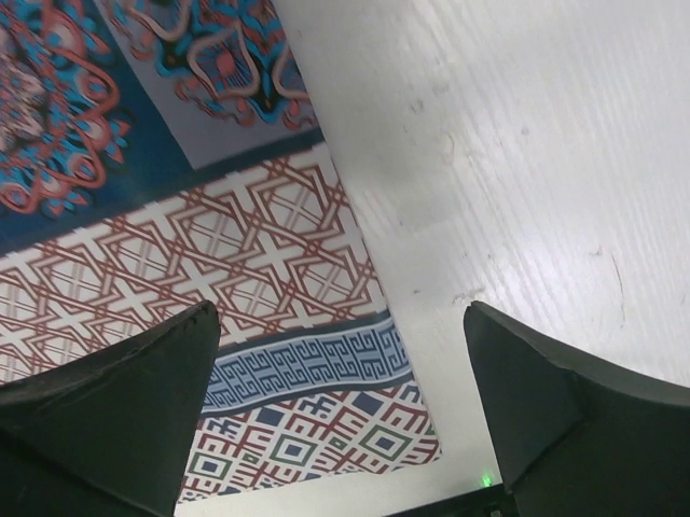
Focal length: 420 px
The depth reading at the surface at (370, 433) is 0.255m.
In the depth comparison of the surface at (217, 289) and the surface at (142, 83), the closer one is the surface at (142, 83).
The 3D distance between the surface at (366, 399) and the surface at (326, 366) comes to 0.033m.
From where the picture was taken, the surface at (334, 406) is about 0.244m away.
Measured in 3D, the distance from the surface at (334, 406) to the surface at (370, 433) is 0.032m.
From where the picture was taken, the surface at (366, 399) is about 0.238m away.
